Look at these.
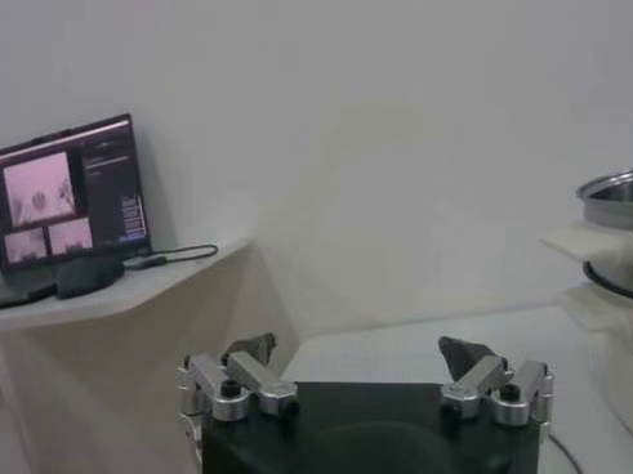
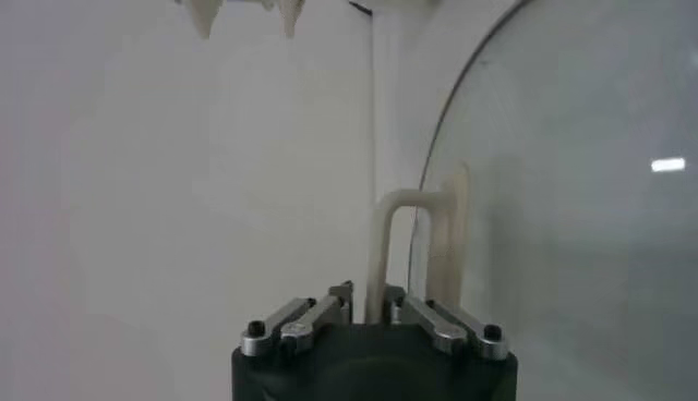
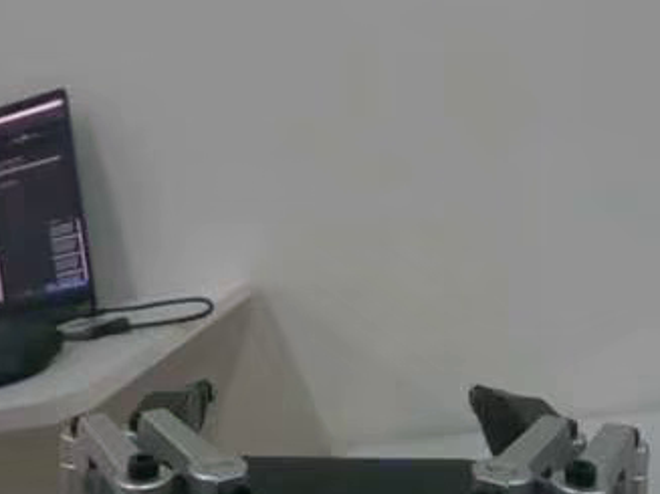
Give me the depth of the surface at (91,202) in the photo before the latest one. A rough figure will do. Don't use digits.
five hundred twenty-eight millimetres
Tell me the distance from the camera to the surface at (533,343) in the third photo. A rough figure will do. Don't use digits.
six hundred seventy-nine millimetres
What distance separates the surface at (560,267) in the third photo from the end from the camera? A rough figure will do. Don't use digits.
six hundred forty-nine millimetres
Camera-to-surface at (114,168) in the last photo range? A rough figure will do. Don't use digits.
seven hundred seventy-one millimetres
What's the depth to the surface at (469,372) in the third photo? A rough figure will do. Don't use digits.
seven hundred millimetres
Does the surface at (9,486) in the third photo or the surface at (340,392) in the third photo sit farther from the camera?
the surface at (9,486) in the third photo
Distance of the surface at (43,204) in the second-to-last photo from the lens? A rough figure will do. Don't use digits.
five hundred twenty-one millimetres
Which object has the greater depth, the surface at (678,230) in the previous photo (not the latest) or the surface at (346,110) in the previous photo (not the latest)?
the surface at (346,110) in the previous photo (not the latest)
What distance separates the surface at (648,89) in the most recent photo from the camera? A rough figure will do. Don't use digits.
six hundred nineteen millimetres
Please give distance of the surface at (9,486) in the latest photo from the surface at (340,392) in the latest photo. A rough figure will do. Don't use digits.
four hundred eighty-one millimetres
